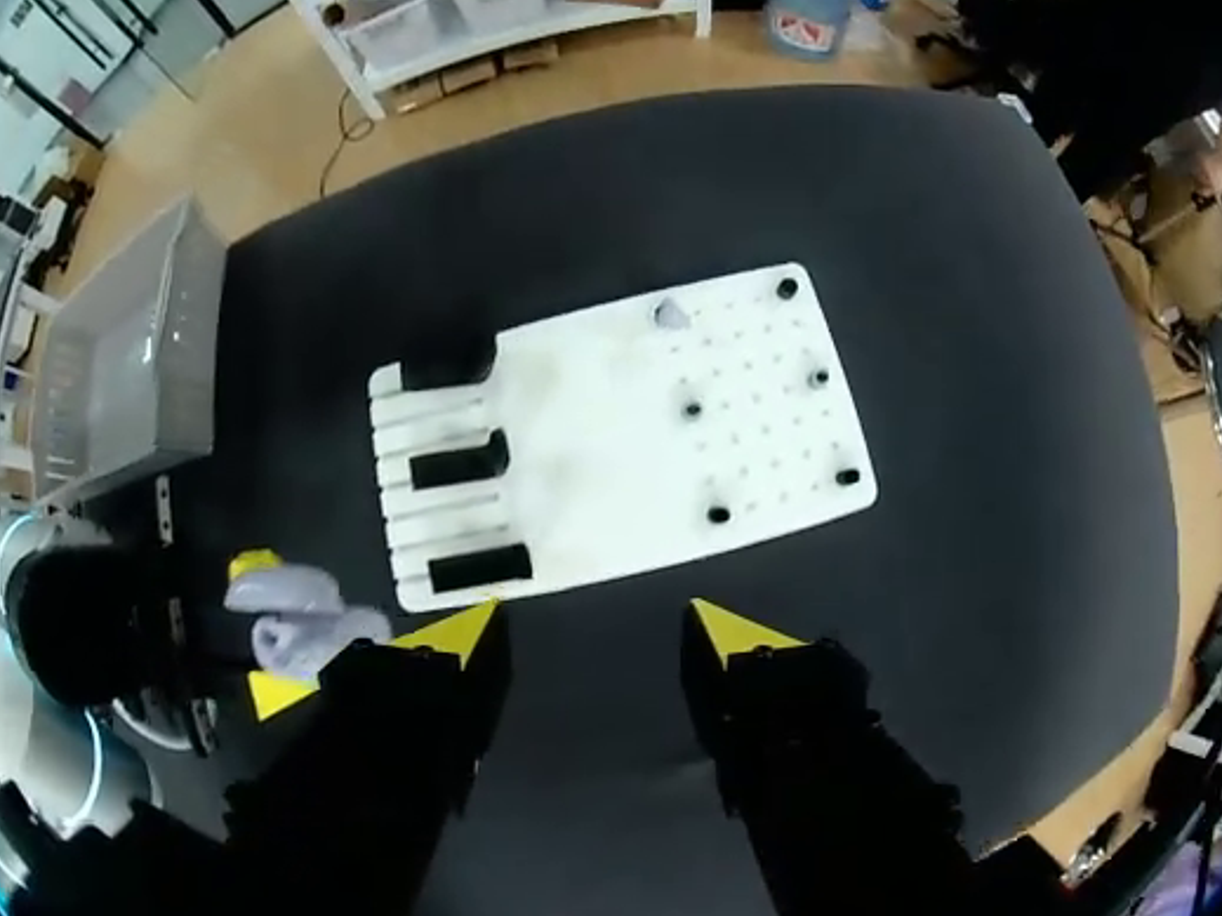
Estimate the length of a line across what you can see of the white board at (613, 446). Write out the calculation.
Physical span ~ 16.0 cm
Endpoints: (580, 310), (645, 571)
Span in pixels = sqrt((645 - 580)**2 + (571 - 310)**2) = 269 px
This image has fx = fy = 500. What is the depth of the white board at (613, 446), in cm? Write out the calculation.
Depth = focal length * physical span / span in pixels = 500 * 16.0 / 269 = 29.7 cm
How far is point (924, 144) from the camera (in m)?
0.313
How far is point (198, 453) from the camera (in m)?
0.308
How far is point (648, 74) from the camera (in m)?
1.247
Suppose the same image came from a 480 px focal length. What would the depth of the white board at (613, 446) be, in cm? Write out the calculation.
Depth = focal length * physical span / span in pixels = 480 * 16.0 / 269 = 28.6 cm
